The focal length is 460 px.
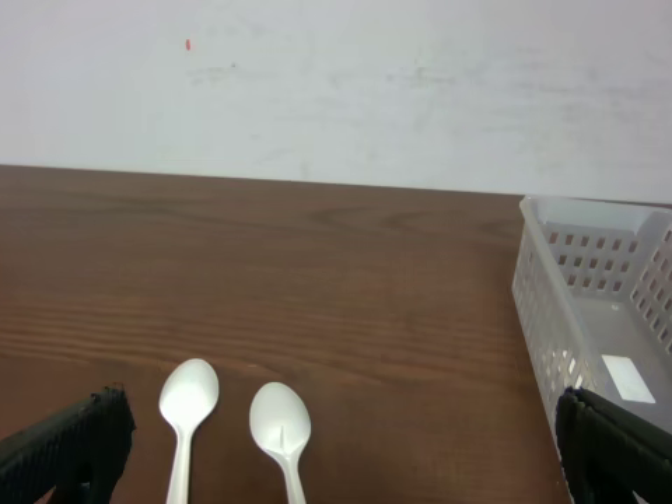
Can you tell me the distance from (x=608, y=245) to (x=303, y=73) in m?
0.369

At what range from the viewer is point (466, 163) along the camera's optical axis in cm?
58.2

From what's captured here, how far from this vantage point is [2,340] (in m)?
0.338

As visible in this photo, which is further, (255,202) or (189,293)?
(255,202)

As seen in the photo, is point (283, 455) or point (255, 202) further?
point (255, 202)

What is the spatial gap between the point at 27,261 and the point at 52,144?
0.243 meters

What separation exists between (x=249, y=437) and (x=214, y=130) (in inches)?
16.18

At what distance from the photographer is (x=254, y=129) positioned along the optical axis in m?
0.571

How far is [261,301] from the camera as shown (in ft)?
1.291

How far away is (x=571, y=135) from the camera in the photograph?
0.557 metres

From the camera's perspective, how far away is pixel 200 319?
370 millimetres

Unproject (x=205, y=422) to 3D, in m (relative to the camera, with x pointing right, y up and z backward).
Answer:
(-0.083, -0.107, -0.287)

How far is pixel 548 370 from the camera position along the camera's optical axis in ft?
0.988

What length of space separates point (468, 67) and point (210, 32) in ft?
0.970

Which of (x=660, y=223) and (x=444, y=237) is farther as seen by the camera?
(x=444, y=237)

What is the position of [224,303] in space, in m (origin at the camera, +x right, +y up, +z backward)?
(-0.095, -0.044, -0.389)

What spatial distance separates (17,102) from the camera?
57.3cm
